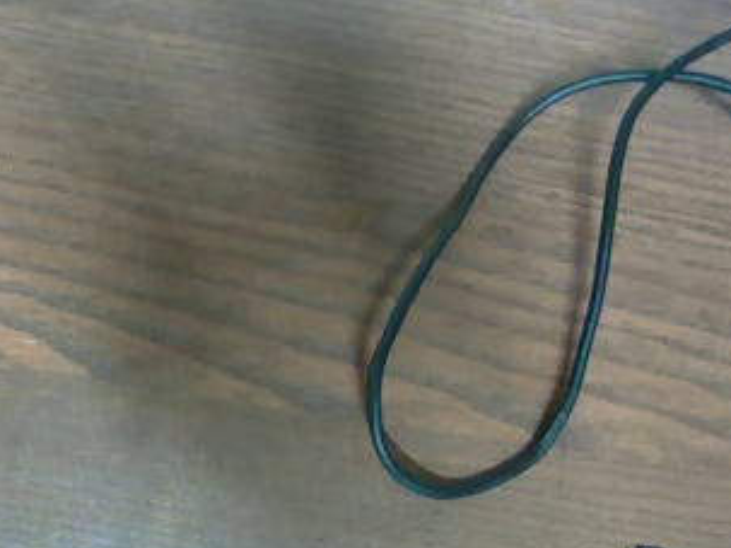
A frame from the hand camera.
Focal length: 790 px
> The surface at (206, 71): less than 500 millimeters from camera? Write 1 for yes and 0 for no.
1
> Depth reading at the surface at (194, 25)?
316 millimeters
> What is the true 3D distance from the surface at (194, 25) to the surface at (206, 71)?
21 millimeters
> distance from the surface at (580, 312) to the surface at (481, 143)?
76 millimeters
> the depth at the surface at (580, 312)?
309 millimeters
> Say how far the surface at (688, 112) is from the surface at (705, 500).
154 millimeters
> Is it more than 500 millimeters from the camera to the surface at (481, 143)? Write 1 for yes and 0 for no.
0
